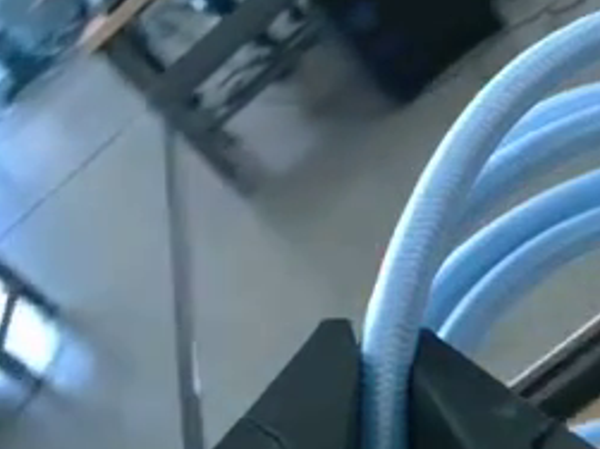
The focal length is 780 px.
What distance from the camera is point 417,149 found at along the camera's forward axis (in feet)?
7.871

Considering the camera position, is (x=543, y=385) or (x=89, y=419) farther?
(x=89, y=419)

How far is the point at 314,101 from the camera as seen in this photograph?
10.254 feet

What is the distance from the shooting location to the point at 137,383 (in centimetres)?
253.6

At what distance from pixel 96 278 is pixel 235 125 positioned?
0.912 m

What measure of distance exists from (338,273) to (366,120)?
2.406 ft

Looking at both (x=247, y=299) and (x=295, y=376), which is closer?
(x=295, y=376)

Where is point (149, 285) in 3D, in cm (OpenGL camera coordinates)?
(-58.1, -23.5, -299.4)

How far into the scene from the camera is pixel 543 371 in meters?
0.371

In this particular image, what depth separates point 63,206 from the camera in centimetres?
434.0

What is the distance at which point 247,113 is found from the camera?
3.490m

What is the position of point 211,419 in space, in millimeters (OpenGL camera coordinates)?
(-244, -537, -2137)

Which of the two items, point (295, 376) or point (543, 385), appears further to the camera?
point (543, 385)

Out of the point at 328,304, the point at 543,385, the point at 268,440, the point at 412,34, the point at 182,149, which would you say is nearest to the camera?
the point at 268,440

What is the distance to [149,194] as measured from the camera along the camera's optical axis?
362.3cm

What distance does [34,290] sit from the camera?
3.564 meters

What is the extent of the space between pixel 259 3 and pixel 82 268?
157.1 cm

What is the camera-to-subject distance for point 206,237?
293.6 cm

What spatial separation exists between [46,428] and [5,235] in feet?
6.373

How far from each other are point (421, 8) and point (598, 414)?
89.87 inches

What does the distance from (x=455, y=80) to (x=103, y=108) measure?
258.1cm

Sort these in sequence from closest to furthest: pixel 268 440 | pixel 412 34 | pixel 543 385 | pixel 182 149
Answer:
pixel 268 440 → pixel 543 385 → pixel 412 34 → pixel 182 149

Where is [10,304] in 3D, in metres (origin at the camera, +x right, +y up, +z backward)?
(-1.292, -0.358, -3.460)
